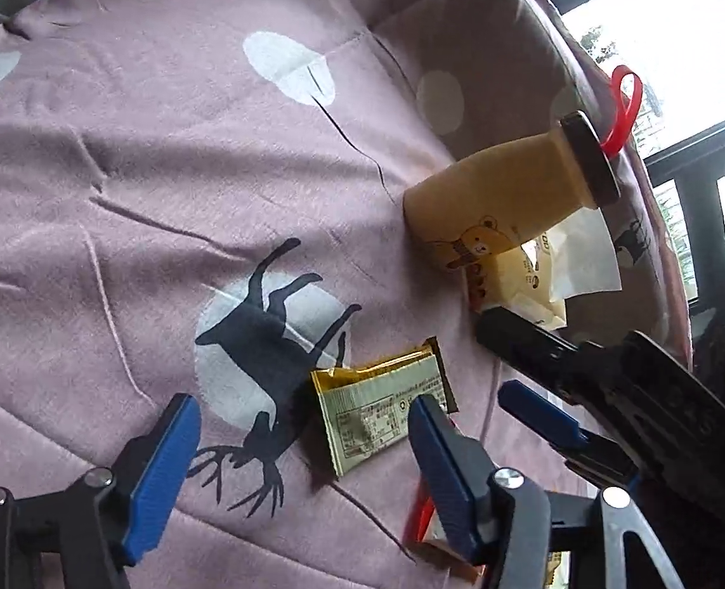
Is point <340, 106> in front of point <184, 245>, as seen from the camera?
No
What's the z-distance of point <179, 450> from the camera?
About 90 millimeters
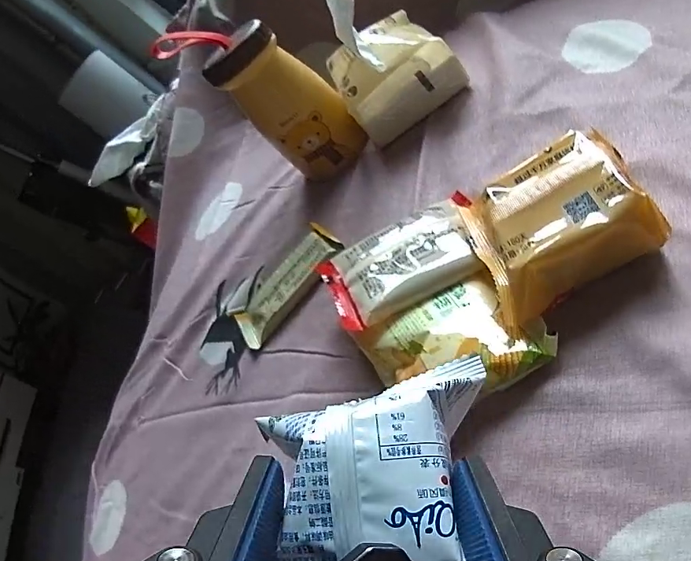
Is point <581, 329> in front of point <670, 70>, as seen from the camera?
Yes
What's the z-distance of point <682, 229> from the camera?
About 175 millimeters
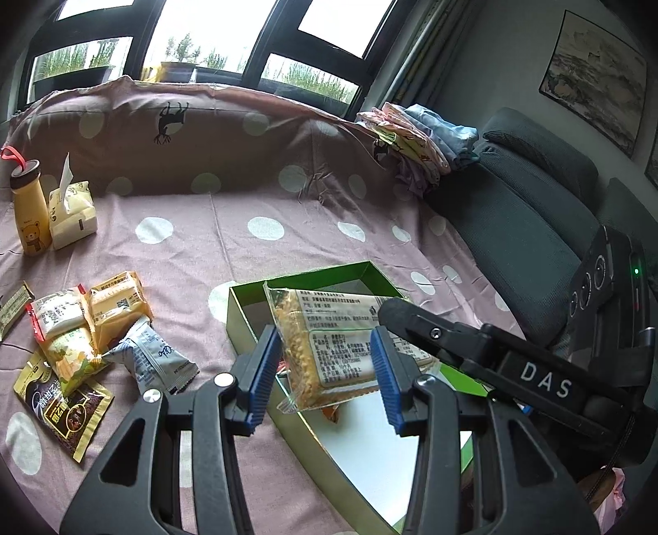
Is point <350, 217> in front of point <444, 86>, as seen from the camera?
Yes
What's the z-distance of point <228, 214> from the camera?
About 432 millimeters
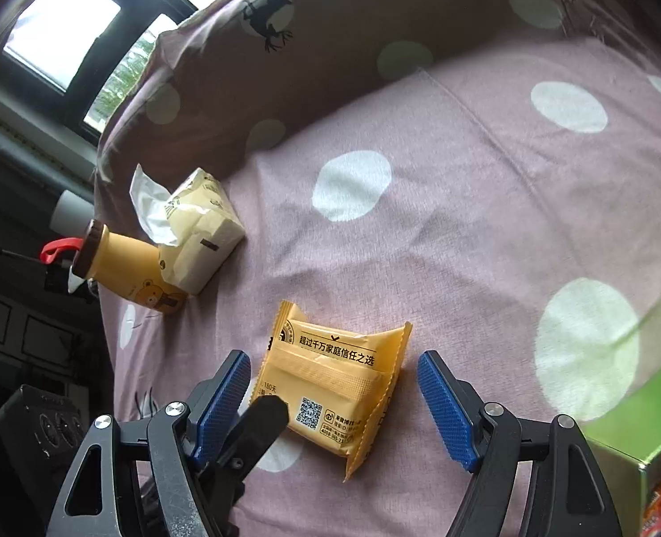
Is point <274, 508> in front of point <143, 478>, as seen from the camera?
Yes
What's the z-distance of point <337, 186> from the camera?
About 208 millimeters
